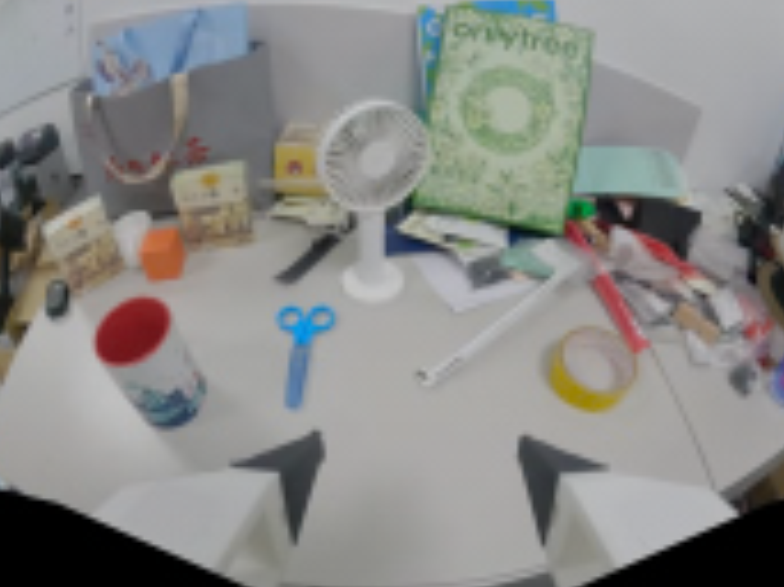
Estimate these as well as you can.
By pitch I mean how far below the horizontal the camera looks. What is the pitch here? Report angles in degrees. About 43°.
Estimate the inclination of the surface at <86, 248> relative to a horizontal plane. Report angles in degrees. About 89°.
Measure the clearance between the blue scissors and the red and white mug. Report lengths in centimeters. About 7.2 centimetres.
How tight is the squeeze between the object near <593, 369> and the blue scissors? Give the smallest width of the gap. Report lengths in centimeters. About 21.7 centimetres.
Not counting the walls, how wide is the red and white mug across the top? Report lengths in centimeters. About 7.7 centimetres.
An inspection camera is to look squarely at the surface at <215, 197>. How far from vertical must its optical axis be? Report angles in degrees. About 90°.
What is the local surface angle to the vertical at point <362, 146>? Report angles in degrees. About 3°.
